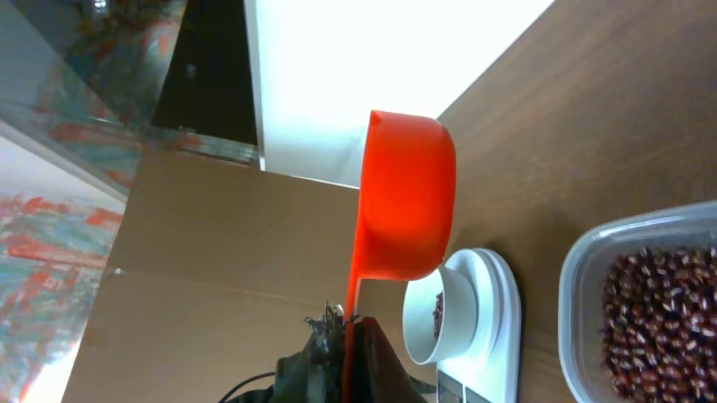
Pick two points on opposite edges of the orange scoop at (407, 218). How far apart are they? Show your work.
True span ≈ 2.8 cm
Endpoints: (359, 213), (451, 224)
Span in pixels = √((451 - 359)² + (224 - 213)²) = 93 px
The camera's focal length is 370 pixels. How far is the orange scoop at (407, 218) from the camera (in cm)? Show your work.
Depth = focal length × true span / span in pixels = 370 × 2.8 / 93 = 11.1 cm
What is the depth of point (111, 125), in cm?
202.4
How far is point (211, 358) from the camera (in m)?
1.078
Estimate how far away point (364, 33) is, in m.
0.546
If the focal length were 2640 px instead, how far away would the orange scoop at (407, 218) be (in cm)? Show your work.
Depth = focal length × true span / span in pixels = 2640 × 2.8 / 93 = 79.5 cm
